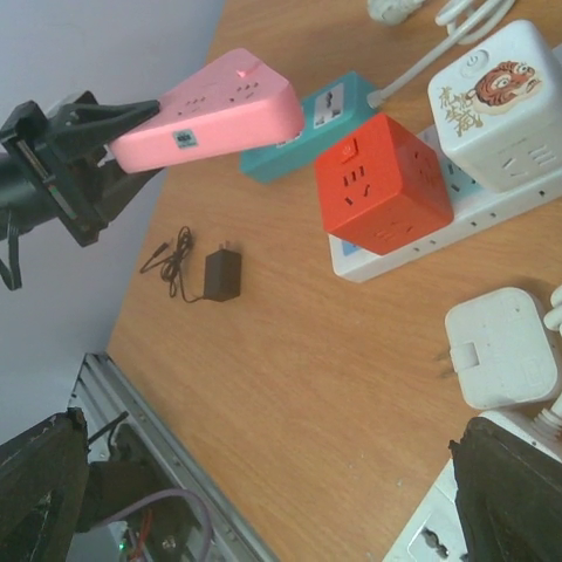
Which answer, right or left, is the true side of the gripper where the white cube at pixel [512, 123] sits in the camera view?
Right.

Going by the picture, should the white cube at pixel [512, 123] be shifted right or left to make it less off-centre?
Left.

Suppose a robot must pull the white adapter at pixel [507, 362], not push it, so it lines up with the image centre. Which side of the white adapter at pixel [507, 362] should the gripper hold, right or left?
Left.

If you convert top-origin pixel y to y-up coordinates using y' = height - y, which has the smaller y', the white power strip at pixel [480, 210] or the white adapter at pixel [507, 362]?
The white adapter.

If you stood in front of the camera looking at it, would the white power strip at pixel [480, 210] be on your right?
No.

Which word, left or right, makes 'the white power strip at pixel [480, 210] is not to the ___ of the gripper' true from the camera's view?
Left.

